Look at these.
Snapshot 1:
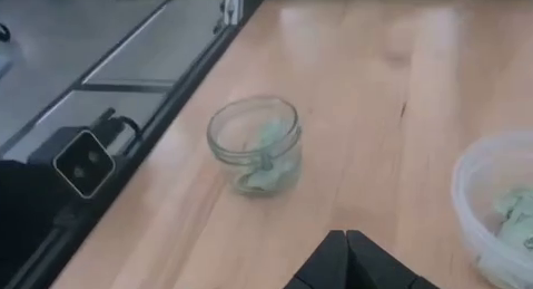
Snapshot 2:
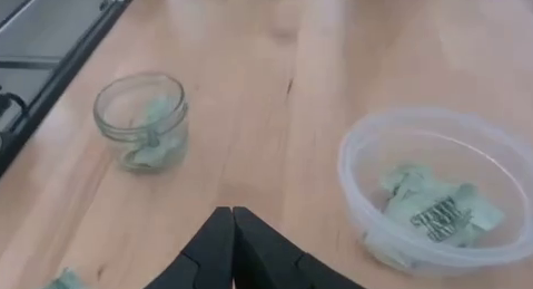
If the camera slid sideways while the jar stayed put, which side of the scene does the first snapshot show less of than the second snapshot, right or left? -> right
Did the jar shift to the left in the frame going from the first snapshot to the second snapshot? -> yes
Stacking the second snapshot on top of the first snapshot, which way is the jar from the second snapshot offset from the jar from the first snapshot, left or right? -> left
